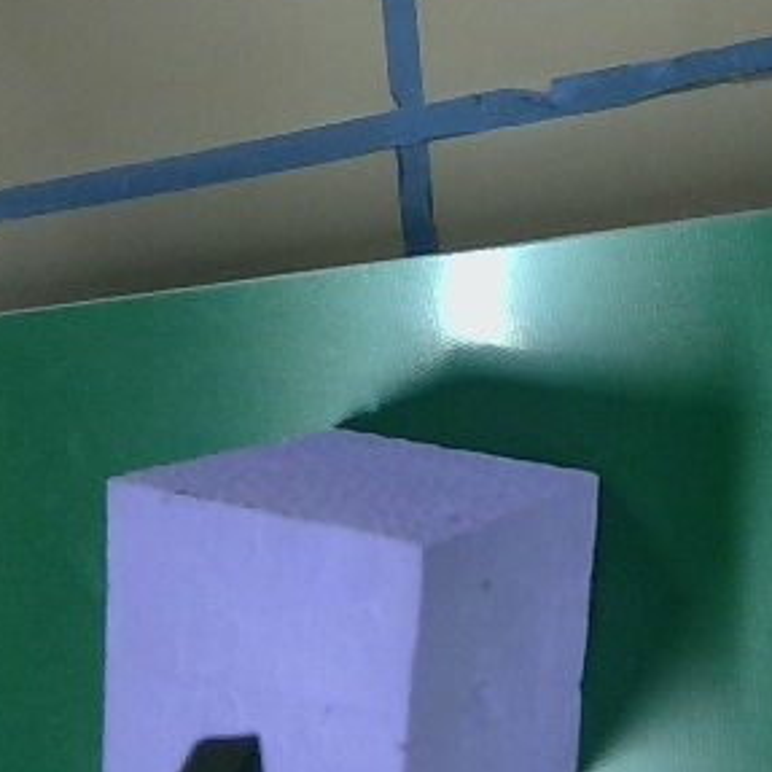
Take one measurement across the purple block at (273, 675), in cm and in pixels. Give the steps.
Real size ≈ 8.5 cm
Edge pixels: (102, 662), (582, 700)
Size in the image = √((582 − 102)² + (700 − 662)²) = 482 px
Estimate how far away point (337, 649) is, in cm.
19.1
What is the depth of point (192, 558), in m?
0.20
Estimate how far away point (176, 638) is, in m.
0.21
